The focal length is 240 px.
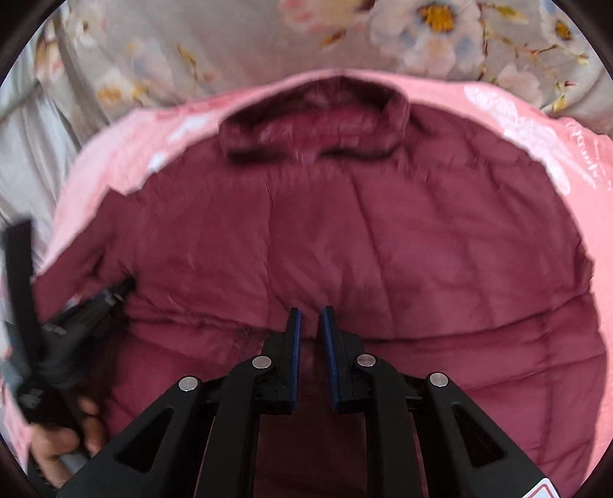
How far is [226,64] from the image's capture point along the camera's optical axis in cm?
33.2

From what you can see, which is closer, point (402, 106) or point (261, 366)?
point (261, 366)

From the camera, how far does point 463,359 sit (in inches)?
3.79

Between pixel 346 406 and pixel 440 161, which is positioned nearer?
pixel 346 406

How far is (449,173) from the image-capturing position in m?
0.156

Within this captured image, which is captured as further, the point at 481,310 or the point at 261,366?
the point at 481,310

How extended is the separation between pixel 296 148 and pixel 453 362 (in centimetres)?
23.6

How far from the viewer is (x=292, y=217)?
6.51 inches

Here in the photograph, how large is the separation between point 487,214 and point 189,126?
1.639ft

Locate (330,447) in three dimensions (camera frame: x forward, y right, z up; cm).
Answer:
(8.8, 1.1, -9.4)

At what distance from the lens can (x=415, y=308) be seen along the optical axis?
0.114 meters

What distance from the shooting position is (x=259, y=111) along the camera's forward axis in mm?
266

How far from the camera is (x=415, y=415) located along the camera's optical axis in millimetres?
63

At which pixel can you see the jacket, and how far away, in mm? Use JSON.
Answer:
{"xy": [383, 238], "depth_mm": 140}

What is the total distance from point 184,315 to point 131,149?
45.3 cm

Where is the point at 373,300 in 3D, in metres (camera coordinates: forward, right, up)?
(0.122, 0.035, -0.024)

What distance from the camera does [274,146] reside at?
0.771ft

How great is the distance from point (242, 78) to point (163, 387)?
520mm
